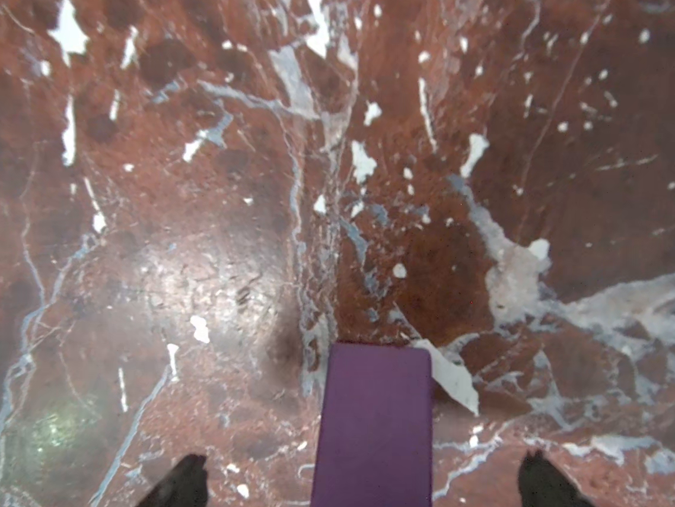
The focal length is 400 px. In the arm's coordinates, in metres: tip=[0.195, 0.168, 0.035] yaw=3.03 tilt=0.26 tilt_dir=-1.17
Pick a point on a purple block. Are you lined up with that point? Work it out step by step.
Purple block: pixel (373, 422)
Spot straight below the gripper: (355, 462)
Gap right in the picture ≈ 0.004 m
Gap up in the picture ≈ 0.006 m
Picture right, in the arm's axes = (cos(yaw), sin(yaw)) = (cos(3.03), sin(3.03)) = (-0.994, 0.111)
Picture up, in the arm's axes = (-sin(yaw), cos(yaw)) = (-0.111, -0.994)
Move = gap right · picture right + gap up · picture up = 0.004 · (-0.994, 0.111) + 0.006 · (-0.111, -0.994) = (-0.005, -0.006) m
New position = tip + move = (0.195, 0.168) + (-0.005, -0.006) = (0.190, 0.162) m
Distance to move = √((-0.005)² + (-0.006)²) = 0.008 m
Lined up (within 0.02 m)? 0.008 < 0.02, so yes
